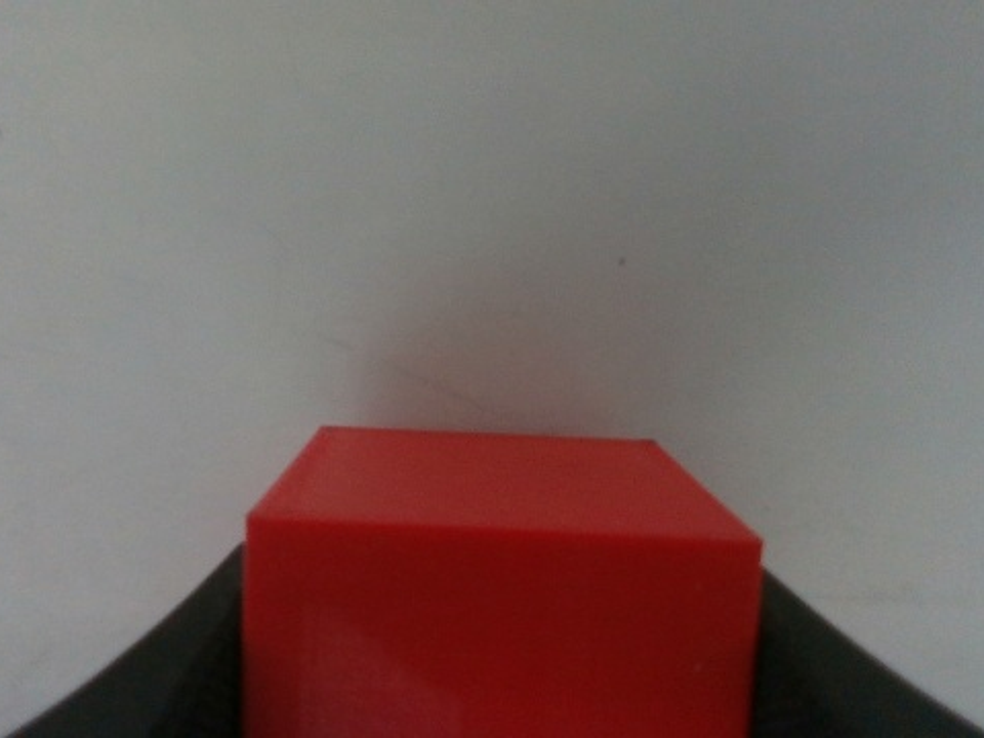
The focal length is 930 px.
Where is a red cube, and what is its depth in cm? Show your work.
Position in the image: (501, 581)
Edge pixels: (244, 583), (759, 583)
Apparent span = 759 - 244 = 515 px
Physical span ≈ 5.2 cm
Distance from the camera = focal length × physical span / apparent span = 930 × 5.2 / 515 = 9.4 cm
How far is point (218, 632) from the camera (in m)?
0.09
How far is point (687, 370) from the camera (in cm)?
14.2
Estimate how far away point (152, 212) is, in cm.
13.7
